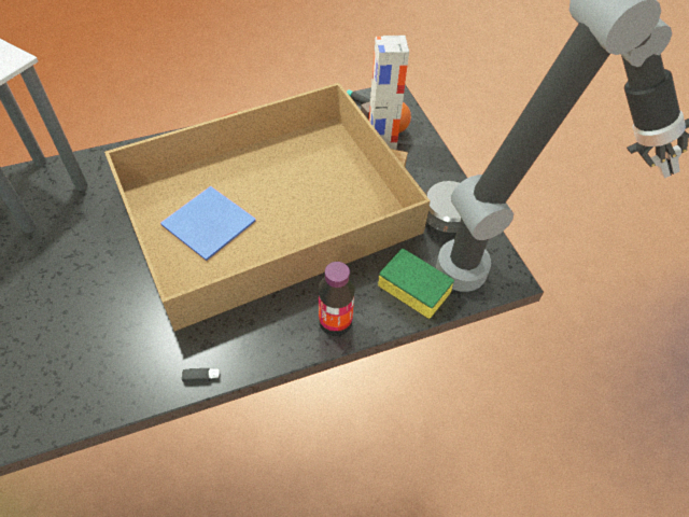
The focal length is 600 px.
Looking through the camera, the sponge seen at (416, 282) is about 33.2 inches away.
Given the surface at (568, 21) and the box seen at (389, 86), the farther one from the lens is the surface at (568, 21).
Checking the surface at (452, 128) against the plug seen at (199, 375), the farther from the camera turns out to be the surface at (452, 128).
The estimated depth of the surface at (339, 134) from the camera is 41.8 inches.
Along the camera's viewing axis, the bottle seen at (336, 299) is 29.7 inches out.
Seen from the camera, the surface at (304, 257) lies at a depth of 32.9 inches.
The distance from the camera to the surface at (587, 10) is 22.9 inches.
